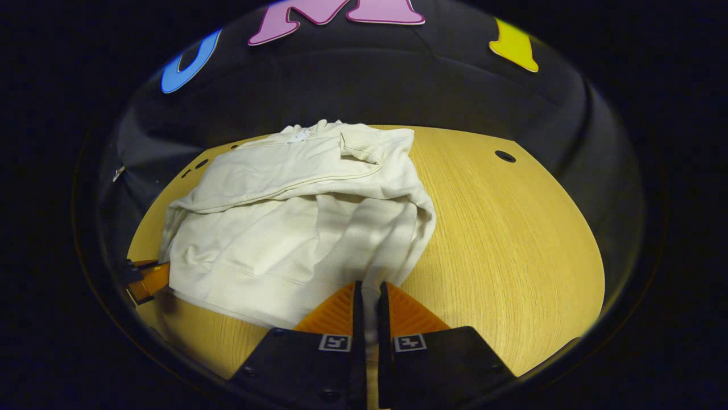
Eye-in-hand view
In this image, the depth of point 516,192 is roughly 18.6 cm.
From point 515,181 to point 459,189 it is 12.1 cm.
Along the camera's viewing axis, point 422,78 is 26.0 cm out.
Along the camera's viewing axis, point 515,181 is 20.4 cm out.
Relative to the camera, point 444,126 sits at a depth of 34.5 cm.
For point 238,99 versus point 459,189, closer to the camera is point 459,189.
